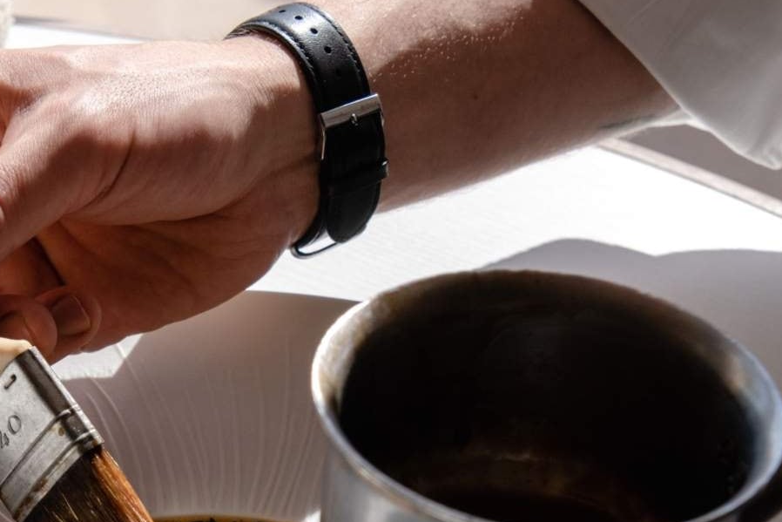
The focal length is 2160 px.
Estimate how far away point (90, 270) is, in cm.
69.3
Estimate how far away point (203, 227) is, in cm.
67.3
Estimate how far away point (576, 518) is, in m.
0.467
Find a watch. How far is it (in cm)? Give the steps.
Pixel: (333, 121)
Opposite edges: (307, 5), (356, 234)
Apparent span = √((356 − 307)² + (234 − 5)²) = 234 px
True span ≈ 7.2 cm
Distance from the camera = focal length × true span ÷ apparent span = 2160 × 7.2 ÷ 234 = 66.5 cm
